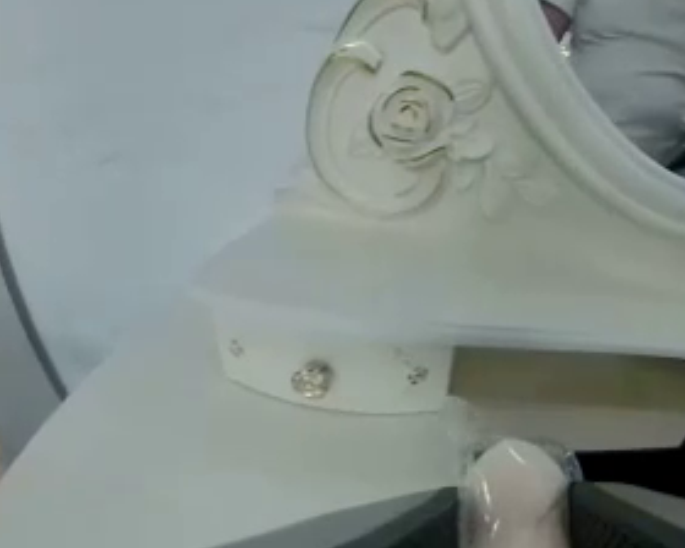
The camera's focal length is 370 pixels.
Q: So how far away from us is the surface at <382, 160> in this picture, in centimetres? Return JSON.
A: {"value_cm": 30}
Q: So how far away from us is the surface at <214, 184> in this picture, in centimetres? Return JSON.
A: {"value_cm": 39}
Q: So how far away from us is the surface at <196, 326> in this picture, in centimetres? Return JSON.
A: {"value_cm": 38}
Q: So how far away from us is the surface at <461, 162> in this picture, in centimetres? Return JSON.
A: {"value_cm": 28}
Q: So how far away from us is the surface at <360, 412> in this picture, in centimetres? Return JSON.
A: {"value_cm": 26}
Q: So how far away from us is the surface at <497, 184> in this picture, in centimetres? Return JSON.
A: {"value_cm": 28}
